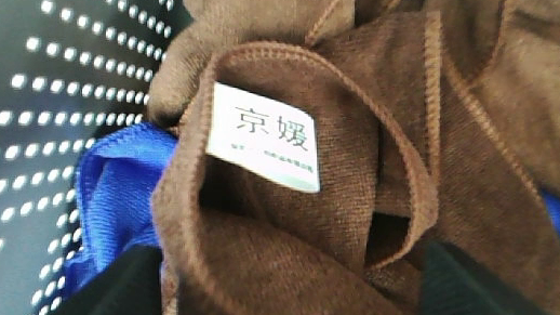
Judging by the wrist camera, the tool tip reaches alignment with the small white tag by moving up.
Judging by the wrist camera, the tool tip reaches alignment with the grey basket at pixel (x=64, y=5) by moving up.
